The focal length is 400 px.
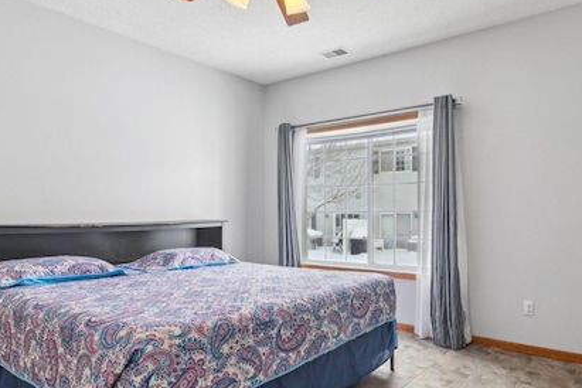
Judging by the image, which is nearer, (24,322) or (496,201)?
(24,322)

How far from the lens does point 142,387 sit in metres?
1.44

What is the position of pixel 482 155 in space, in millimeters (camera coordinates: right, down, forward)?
(1648, -332, 3318)

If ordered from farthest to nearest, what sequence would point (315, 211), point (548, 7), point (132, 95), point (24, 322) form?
point (315, 211)
point (132, 95)
point (548, 7)
point (24, 322)

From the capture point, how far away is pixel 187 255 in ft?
11.4

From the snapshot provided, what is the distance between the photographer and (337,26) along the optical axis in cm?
341

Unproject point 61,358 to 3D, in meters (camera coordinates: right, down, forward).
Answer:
(-0.93, 0.68, 1.74)

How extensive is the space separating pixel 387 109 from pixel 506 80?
110 cm

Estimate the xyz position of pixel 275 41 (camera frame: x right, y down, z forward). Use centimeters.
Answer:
(-12, -137, 377)

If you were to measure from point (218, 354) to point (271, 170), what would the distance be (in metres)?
3.40

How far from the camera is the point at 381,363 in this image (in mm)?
2666

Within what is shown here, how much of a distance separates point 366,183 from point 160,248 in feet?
6.91

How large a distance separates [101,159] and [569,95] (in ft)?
12.5

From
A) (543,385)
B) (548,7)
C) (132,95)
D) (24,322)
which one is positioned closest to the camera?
(24,322)

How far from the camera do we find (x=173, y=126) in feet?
13.6

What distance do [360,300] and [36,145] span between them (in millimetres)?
2662

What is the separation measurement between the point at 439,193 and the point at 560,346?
1509mm

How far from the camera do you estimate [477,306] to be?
10.7 ft

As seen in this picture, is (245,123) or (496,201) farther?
(245,123)

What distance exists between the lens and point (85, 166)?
352 cm

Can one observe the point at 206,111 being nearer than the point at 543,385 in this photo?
No

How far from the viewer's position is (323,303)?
7.24ft

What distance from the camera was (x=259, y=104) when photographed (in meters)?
5.03
